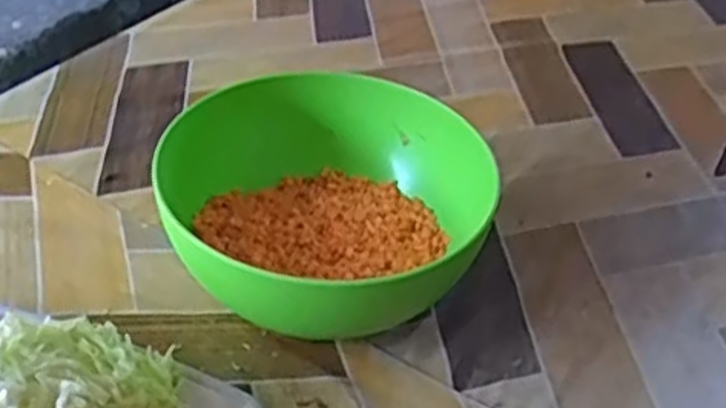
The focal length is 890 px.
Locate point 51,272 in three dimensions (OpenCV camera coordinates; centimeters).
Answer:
(-18.9, 4.1, 53.1)

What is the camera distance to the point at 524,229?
588 millimetres

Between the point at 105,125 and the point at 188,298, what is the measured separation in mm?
179

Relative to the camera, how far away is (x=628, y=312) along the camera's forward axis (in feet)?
1.765

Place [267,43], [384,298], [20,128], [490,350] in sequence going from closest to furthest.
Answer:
[384,298], [490,350], [20,128], [267,43]

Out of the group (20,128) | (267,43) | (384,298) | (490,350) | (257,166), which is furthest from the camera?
(267,43)

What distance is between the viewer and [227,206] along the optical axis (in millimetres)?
529

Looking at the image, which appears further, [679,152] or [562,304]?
[679,152]

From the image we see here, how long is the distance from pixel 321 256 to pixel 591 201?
0.211 meters

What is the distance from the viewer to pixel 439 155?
543 millimetres

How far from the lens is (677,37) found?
789 millimetres

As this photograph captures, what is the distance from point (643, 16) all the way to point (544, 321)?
1.345 ft

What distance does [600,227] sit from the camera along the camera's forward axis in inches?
23.40

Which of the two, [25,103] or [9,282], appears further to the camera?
[25,103]

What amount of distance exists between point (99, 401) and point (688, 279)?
363 millimetres

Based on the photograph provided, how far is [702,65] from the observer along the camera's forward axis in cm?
76.8

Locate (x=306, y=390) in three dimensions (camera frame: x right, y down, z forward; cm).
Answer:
(-3.1, 10.0, 47.6)

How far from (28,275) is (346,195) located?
199mm

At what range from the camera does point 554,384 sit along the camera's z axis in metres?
0.493

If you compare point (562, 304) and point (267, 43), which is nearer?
point (562, 304)

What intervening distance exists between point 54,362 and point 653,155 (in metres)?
0.446

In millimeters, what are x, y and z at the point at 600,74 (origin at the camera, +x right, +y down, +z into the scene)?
(198, -108, 750)

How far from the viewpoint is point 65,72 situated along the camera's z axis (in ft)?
2.269
